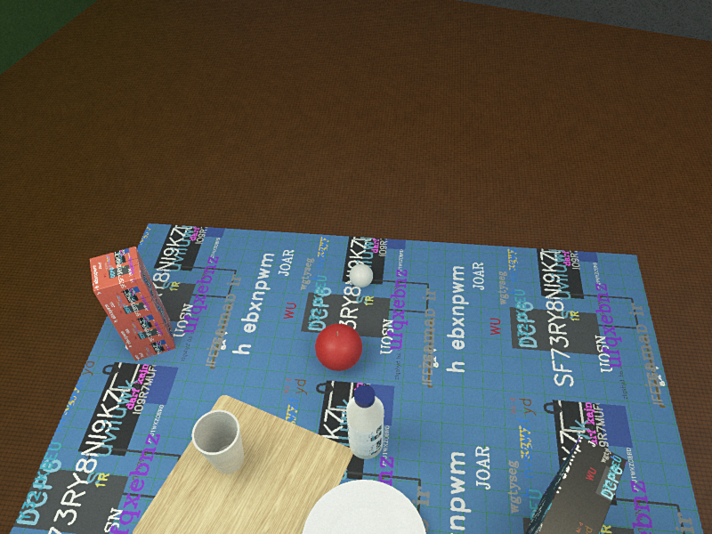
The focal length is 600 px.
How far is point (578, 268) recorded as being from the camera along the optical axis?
3.944ft

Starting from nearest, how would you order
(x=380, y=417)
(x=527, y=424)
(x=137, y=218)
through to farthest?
(x=380, y=417), (x=527, y=424), (x=137, y=218)

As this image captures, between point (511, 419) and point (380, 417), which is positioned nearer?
point (380, 417)

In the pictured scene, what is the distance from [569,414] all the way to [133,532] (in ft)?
2.35

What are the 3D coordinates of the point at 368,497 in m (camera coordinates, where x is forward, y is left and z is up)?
(0.917, -0.020, -0.352)

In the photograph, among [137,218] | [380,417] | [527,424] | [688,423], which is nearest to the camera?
[380,417]

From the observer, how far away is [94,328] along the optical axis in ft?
7.46

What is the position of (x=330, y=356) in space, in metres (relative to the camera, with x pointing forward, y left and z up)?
(1.017, 0.043, -0.151)

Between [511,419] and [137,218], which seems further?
[137,218]

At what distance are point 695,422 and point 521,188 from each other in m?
1.18

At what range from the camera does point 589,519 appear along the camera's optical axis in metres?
0.69

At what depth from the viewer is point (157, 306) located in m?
1.03

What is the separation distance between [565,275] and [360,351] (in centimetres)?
45.5

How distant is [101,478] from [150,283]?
321 millimetres

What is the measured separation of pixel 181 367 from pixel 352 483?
37.9 centimetres

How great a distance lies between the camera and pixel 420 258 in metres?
1.23

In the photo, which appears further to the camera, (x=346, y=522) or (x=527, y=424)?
(x=527, y=424)

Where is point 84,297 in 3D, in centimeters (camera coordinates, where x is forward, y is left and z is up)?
(236.8, 107.0, -12.1)

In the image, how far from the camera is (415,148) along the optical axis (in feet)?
9.48

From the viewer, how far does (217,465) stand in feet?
3.00

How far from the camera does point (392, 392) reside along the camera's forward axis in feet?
3.41

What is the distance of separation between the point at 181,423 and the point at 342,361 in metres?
0.29

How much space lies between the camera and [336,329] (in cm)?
103.4
